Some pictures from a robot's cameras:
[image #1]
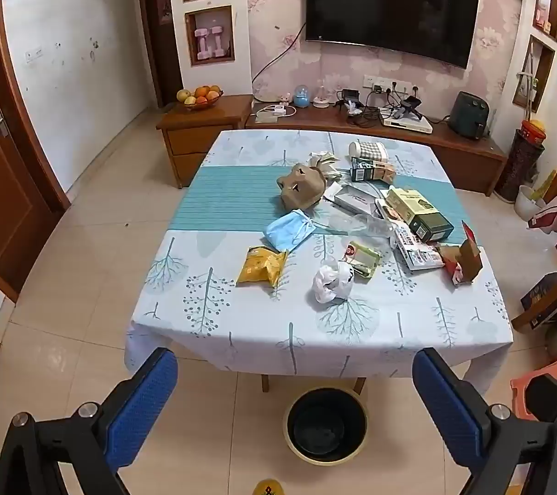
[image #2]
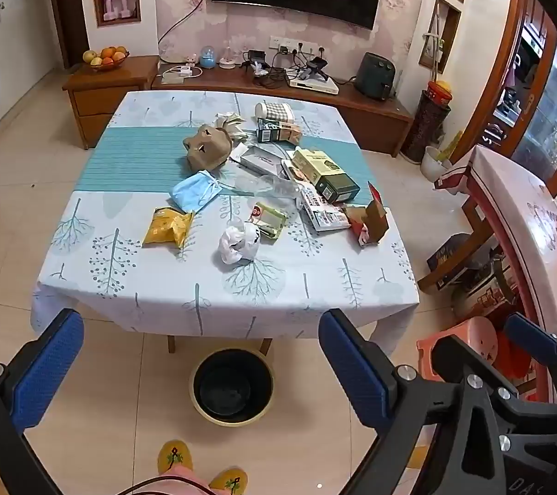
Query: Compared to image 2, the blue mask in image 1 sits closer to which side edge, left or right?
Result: right
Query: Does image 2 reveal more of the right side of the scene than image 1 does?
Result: yes
